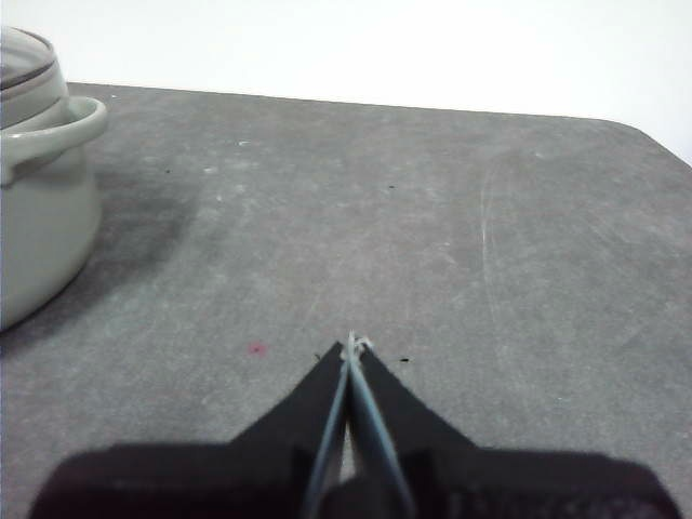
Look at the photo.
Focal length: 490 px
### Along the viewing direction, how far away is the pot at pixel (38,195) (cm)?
approximately 26.0 centimeters

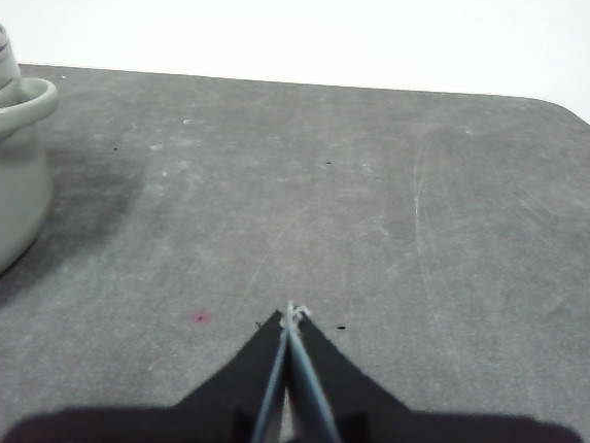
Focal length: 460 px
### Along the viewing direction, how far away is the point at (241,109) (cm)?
approximately 61.4 centimeters

